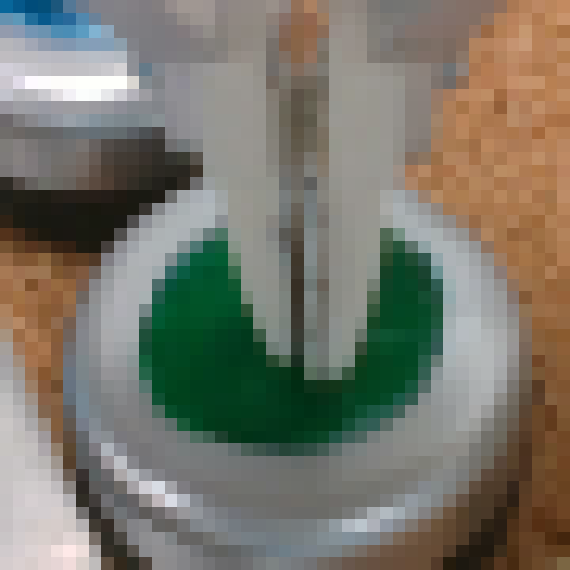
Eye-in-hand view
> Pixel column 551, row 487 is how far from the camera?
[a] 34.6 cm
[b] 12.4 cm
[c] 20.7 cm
[c]
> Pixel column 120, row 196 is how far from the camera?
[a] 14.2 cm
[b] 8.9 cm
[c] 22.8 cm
[c]
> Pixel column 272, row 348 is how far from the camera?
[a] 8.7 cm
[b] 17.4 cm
[b]
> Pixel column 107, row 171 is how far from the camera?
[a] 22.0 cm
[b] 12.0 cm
[a]
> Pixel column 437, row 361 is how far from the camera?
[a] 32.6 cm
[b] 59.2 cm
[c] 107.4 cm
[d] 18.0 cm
[d]
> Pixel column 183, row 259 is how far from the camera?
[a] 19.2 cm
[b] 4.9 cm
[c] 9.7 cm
[a]
